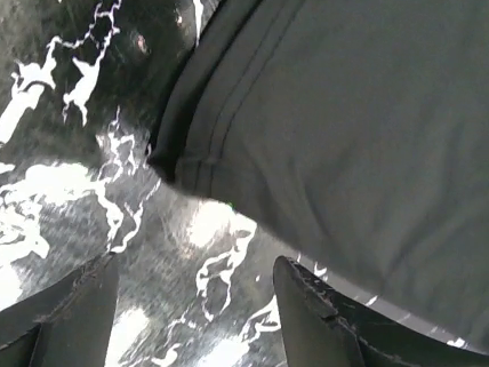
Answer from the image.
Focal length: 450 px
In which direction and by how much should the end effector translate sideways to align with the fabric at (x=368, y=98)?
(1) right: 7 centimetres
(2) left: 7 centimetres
(1) right: 7 centimetres

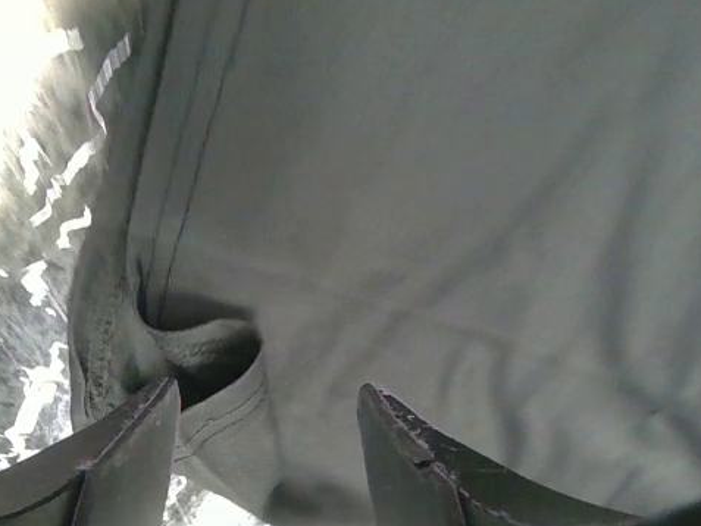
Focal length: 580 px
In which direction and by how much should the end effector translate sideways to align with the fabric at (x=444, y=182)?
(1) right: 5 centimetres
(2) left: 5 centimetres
(1) right: 5 centimetres

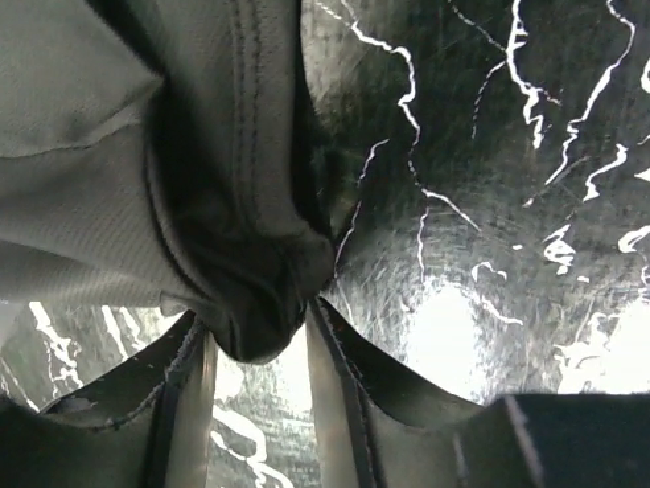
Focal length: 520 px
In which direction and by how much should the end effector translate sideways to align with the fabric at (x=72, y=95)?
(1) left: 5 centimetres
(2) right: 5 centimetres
(1) left: 5 centimetres

